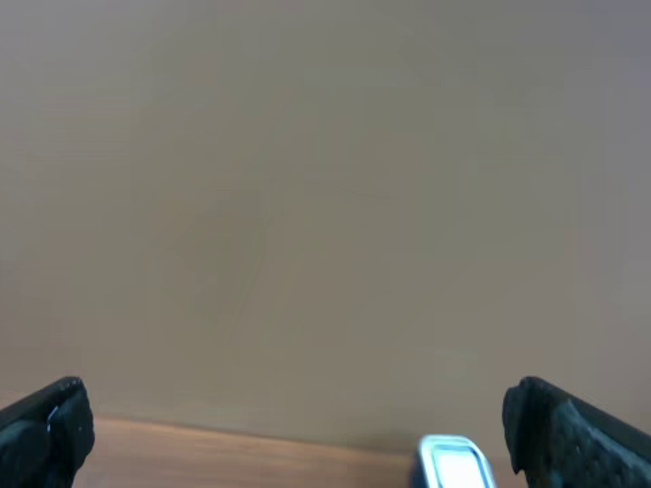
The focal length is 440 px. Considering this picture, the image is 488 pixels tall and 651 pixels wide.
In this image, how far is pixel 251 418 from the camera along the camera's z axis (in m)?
0.608

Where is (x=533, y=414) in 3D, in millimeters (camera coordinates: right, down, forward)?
(43, 35, 92)

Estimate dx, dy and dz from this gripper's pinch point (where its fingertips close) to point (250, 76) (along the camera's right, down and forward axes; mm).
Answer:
(-65, -189, 310)

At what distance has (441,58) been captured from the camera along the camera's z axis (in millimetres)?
417

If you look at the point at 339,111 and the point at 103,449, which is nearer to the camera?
the point at 339,111

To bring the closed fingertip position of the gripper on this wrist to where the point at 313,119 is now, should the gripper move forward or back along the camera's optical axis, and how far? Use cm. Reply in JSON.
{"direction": "forward", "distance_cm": 33.6}

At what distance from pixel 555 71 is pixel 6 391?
739 mm

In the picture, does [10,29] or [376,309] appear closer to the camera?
[10,29]

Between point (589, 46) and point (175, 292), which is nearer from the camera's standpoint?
point (589, 46)

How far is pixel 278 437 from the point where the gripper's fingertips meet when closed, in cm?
58.8

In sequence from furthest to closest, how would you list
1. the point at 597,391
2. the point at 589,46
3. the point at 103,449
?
the point at 597,391, the point at 103,449, the point at 589,46

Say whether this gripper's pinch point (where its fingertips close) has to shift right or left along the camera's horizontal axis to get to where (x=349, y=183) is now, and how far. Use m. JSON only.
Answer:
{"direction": "right", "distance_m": 0.030}

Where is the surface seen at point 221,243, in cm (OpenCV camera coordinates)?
(-11.5, -0.1, 48.4)

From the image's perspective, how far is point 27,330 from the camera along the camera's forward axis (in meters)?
0.509

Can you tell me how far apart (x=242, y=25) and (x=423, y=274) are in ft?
1.089

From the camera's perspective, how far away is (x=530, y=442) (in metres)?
0.092

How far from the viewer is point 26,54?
0.374 m

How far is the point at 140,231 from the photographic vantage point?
0.467m

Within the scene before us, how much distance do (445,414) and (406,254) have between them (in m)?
0.280

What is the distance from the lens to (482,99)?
43.9 cm

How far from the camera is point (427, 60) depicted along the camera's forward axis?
16.39 inches

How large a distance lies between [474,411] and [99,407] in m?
0.524

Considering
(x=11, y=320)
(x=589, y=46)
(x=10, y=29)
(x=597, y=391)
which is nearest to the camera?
(x=10, y=29)

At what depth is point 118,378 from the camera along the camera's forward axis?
1.820 feet

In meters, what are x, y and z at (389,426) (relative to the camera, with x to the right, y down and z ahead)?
(0.093, 0.265, 0.642)

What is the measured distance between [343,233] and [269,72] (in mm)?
186

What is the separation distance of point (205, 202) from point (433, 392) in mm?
408
